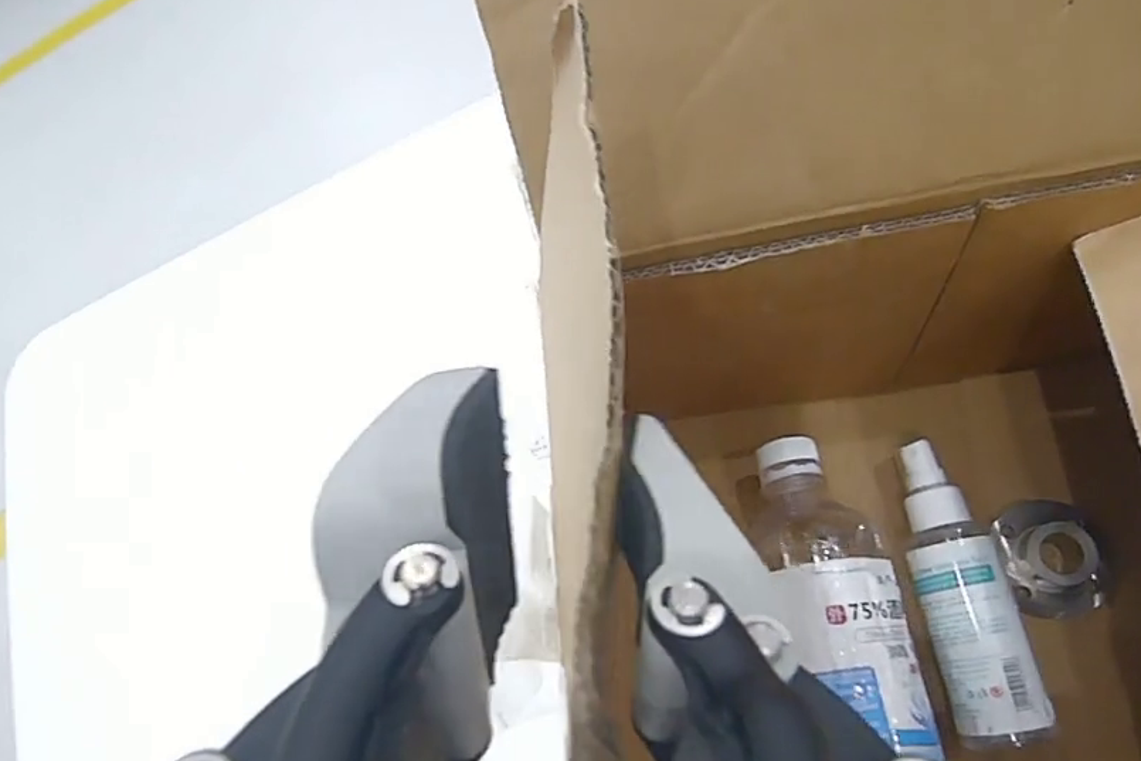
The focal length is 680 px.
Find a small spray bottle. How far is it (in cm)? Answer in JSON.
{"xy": [995, 692], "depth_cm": 28.9}
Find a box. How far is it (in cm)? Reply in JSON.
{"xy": [1008, 104], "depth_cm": 19.8}
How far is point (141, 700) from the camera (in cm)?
42.0
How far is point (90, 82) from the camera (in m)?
1.691
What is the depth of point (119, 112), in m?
1.618
